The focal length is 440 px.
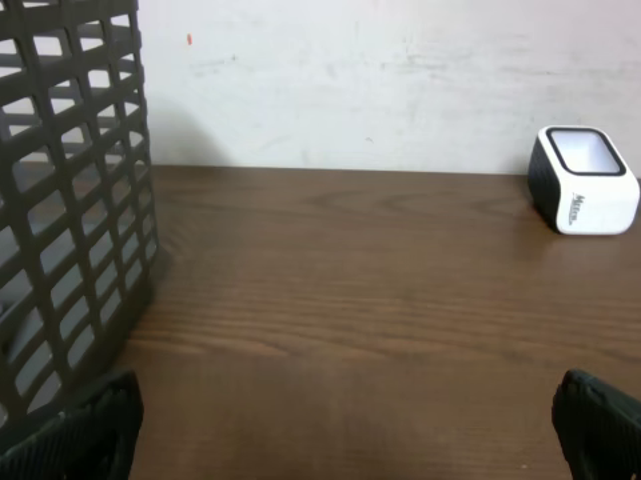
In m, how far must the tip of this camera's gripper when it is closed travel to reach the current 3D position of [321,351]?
0.237

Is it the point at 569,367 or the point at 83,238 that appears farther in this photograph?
the point at 569,367

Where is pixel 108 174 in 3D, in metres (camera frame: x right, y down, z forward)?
(-0.135, -0.042, 0.284)

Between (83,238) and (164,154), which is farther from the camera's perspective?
(164,154)

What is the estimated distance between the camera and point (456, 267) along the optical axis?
0.413 m

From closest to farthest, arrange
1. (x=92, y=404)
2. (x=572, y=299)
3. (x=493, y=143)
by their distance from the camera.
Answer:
1. (x=92, y=404)
2. (x=572, y=299)
3. (x=493, y=143)

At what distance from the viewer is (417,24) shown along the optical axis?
0.512 metres

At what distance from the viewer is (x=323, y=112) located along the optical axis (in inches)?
22.65

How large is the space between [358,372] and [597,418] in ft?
0.792

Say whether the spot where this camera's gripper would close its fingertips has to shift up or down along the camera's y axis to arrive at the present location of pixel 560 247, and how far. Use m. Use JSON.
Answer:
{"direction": "up", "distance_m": 0.026}

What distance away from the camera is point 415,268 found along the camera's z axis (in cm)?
41.1

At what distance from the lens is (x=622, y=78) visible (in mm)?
525

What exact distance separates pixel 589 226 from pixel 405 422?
1.072 ft

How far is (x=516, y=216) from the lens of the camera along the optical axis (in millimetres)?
497

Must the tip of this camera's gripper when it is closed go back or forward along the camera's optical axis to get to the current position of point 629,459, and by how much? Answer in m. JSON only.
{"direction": "back", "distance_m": 0.026}

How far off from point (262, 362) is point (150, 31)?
1.449 ft

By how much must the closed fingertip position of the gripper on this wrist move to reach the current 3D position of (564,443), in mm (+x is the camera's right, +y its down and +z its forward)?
(48, 10, -6)

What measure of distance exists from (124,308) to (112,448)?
0.869 ft

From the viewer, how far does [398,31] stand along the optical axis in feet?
1.695

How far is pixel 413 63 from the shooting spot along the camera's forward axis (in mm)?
534

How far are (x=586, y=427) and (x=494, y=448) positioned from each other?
8.11 inches

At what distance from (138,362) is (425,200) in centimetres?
36.3

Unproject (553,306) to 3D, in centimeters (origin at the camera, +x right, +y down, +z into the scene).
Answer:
(20.2, 5.7, 36.4)

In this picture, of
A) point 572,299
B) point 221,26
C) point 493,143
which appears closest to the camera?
point 572,299

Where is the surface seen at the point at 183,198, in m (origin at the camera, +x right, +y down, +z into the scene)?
(-0.167, -0.051, 0.541)

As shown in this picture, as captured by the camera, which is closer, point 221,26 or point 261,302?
point 261,302

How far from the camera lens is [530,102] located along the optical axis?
1.799 feet
